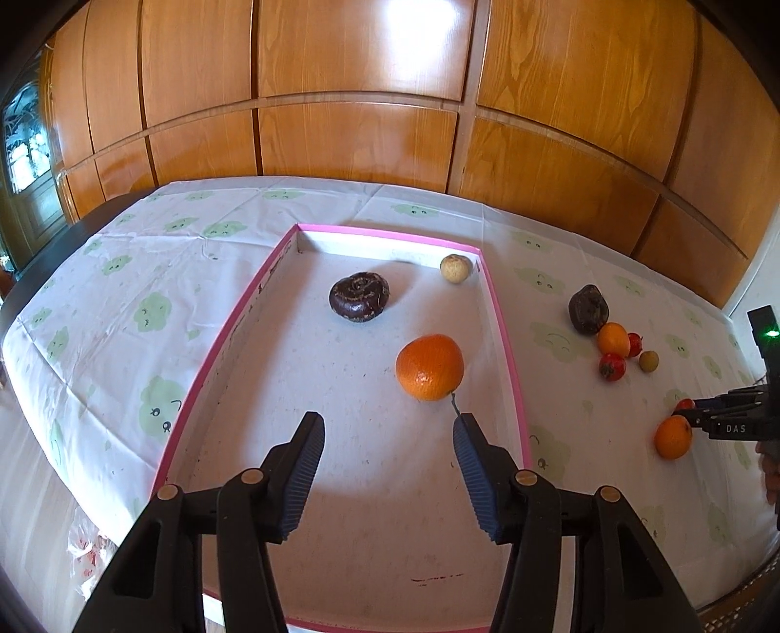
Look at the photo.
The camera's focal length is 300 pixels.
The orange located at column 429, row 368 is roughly four centimetres across.
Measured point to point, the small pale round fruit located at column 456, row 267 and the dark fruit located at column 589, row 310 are fourteen centimetres apart.
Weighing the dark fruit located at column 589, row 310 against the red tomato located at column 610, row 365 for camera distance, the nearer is the red tomato.
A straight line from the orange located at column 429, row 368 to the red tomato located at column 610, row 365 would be eighteen centimetres long.
